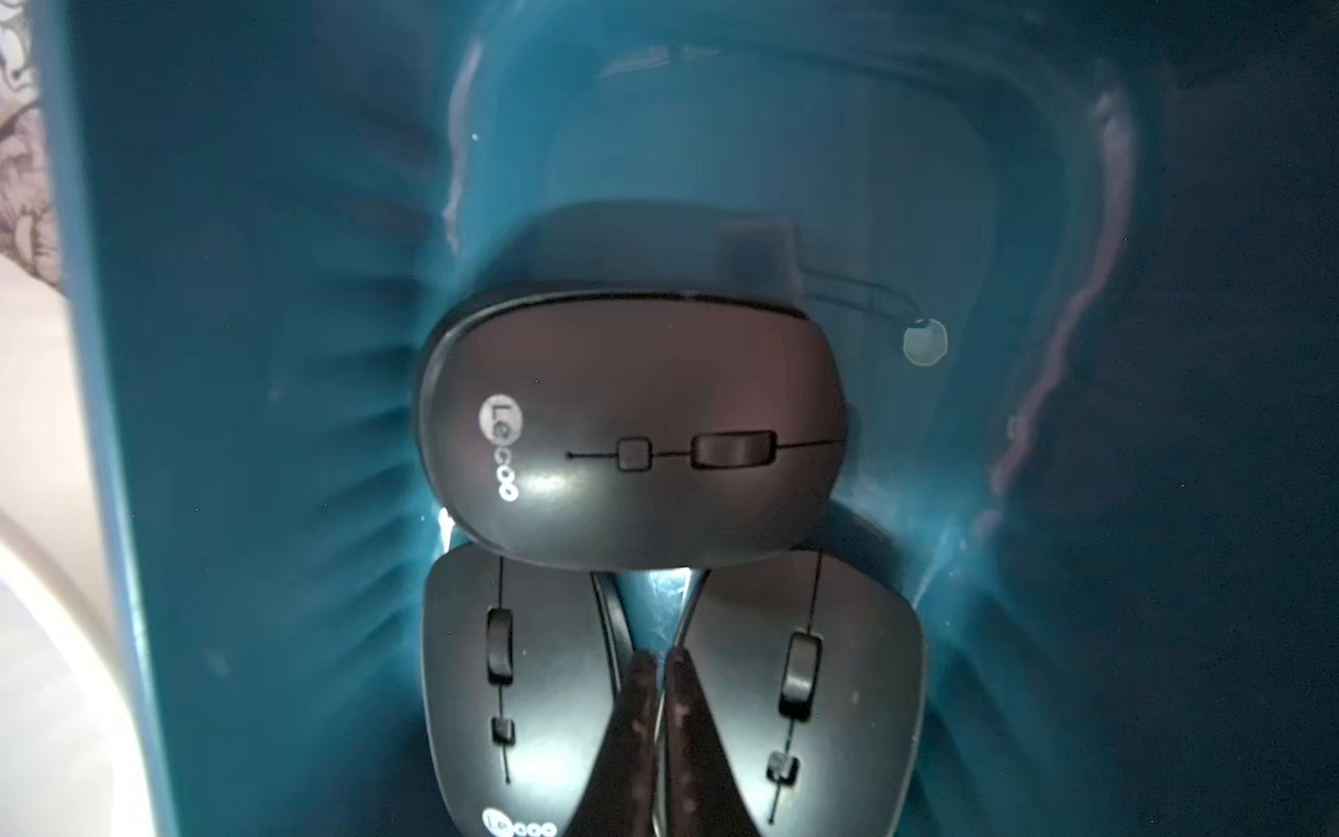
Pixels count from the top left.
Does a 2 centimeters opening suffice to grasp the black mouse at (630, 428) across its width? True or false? False.
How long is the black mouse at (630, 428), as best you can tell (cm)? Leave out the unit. 8.9
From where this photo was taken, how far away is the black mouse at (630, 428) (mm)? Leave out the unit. 89
